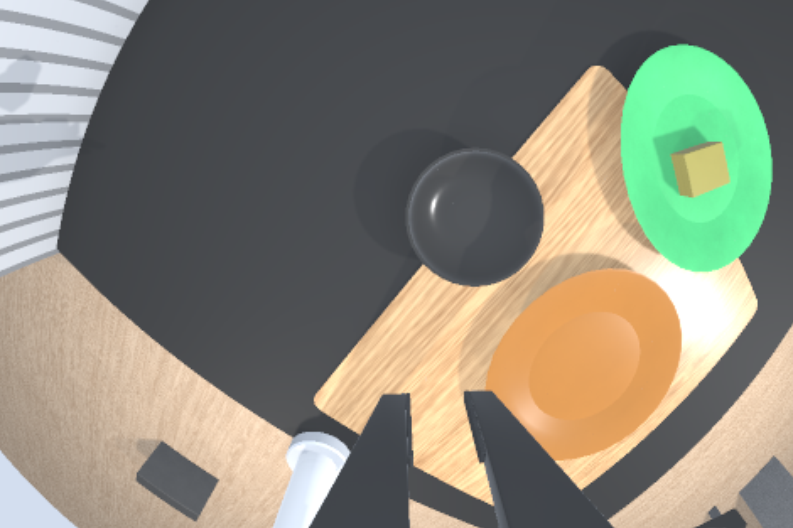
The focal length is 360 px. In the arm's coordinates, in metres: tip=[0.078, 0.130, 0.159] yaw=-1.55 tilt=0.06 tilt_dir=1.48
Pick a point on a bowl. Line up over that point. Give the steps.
Bowl: at (474, 216)
Going straight down, the gripper lands at: (425, 239)
Offset right in the image ≈ 0.048 m
Offset up in the image ≈ 0.021 m
Image right, in the arm's axes = (cos(yaw), sin(yaw)) = (cos(-1.55), sin(-1.55)) = (0.021, -1.000)
Image up, in the arm's axes = (-sin(yaw), cos(yaw)) = (1.000, 0.021)
Move = offset right × image right + offset up × image up = 0.048 × (0.021, -1.000) + 0.021 × (1.000, 0.021) = (0.022, -0.048) m
Goal = tip + move = (0.078, 0.130) + (0.022, -0.048) = (0.100, 0.082) m
Distance to move = √(0.022² + (-0.048)²) = 0.053 m
Lined up to begin with (within 0.02 m)? 0.053 ≥ 0.02, so no
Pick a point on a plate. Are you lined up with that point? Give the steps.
Plate: at (588, 361)
Going straight down, the gripper lands at: (425, 239)
Offset right in the image ≈ 0.198 m
Offset up in the image ≈ -0.144 m
Image right, in the arm's axes = (cos(yaw), sin(yaw)) = (cos(-1.55), sin(-1.55)) = (0.021, -1.000)
Image up, in the arm's axes = (-sin(yaw), cos(yaw)) = (1.000, 0.021)
Move = offset right × image right + offset up × image up = 0.198 × (0.021, -1.000) + (-0.144) × (1.000, 0.021) = (-0.140, -0.201) m
Goal = tip + move = (0.078, 0.130) + (-0.140, -0.201) = (-0.062, -0.071) m
Distance to move = √((-0.140)² + (-0.201)²) = 0.245 m
Lined up (within 0.02 m)? 0.245 ≥ 0.02, so no
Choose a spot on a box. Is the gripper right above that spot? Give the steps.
Box: at (701, 169)
Going straight down, the gripper lands at: (425, 239)
Offset right in the image ≈ 0.302 m
Offset up in the image ≈ 0.096 m
Image right, in the arm's axes = (cos(yaw), sin(yaw)) = (cos(-1.55), sin(-1.55)) = (0.021, -1.000)
Image up, in the arm's axes = (-sin(yaw), cos(yaw)) = (1.000, 0.021)
Move = offset right × image right + offset up × image up = 0.302 × (0.021, -1.000) + 0.096 × (1.000, 0.021) = (0.102, -0.300) m
Goal = tip + move = (0.078, 0.130) + (0.102, -0.300) = (0.180, -0.170) m
Distance to move = √(0.102² + (-0.300)²) = 0.317 m
Lined up (within 0.02 m)? 0.317 ≥ 0.02, so no
